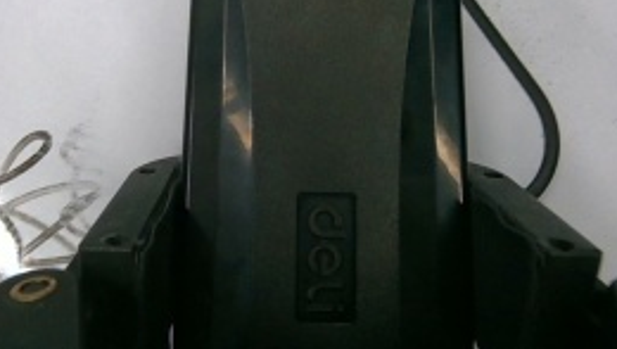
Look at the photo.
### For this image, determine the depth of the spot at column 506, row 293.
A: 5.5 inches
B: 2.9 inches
B

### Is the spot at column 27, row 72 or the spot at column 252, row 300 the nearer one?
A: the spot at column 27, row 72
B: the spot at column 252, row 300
B

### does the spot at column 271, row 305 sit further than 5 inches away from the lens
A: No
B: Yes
A

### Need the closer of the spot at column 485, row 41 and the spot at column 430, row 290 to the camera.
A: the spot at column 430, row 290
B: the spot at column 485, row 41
A

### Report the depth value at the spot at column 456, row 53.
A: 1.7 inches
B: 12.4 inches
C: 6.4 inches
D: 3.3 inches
D

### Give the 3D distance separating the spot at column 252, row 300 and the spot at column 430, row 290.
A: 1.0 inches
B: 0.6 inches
A

